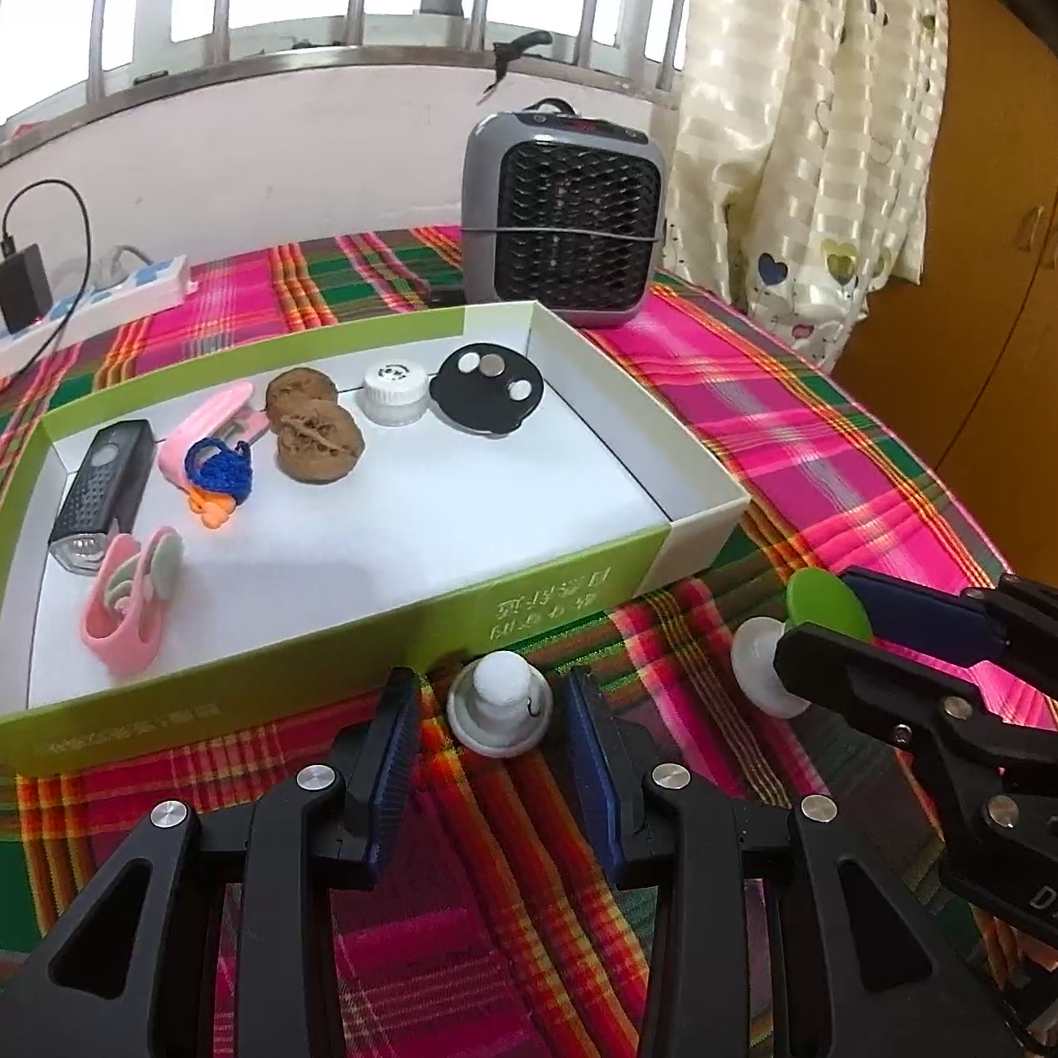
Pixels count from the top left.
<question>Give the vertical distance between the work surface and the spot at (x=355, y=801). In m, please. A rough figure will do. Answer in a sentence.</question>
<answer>Relative to the work surface, the height of the spot at (x=355, y=801) is 0.04 metres.</answer>
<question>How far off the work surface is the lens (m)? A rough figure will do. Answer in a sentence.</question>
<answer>The lens's height over the work surface is 0.12 metres.</answer>
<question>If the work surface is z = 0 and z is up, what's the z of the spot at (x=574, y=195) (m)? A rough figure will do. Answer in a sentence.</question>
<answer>Measured up from the work surface, the spot at (x=574, y=195) is at 0.09 metres.</answer>
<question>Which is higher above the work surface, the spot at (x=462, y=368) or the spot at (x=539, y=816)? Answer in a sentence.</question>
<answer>Of the spot at (x=462, y=368) and the spot at (x=539, y=816), the spot at (x=462, y=368) is higher.</answer>
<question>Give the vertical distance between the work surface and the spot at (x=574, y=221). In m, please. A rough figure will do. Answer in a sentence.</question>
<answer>The spot at (x=574, y=221) is 0.07 metres above the work surface.</answer>
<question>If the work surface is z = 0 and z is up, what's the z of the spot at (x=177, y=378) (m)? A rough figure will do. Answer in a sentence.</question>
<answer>The spot at (x=177, y=378) is 0.03 metres above the work surface.</answer>
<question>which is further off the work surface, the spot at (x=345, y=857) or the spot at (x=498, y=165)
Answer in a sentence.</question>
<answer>Of the spot at (x=345, y=857) and the spot at (x=498, y=165), the spot at (x=498, y=165) is higher.</answer>
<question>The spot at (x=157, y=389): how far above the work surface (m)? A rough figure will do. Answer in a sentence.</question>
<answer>Measured up from the work surface, the spot at (x=157, y=389) is at 0.03 metres.</answer>
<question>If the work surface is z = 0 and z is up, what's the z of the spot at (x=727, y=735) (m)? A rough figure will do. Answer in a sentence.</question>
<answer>The spot at (x=727, y=735) is 0.00 metres above the work surface.</answer>
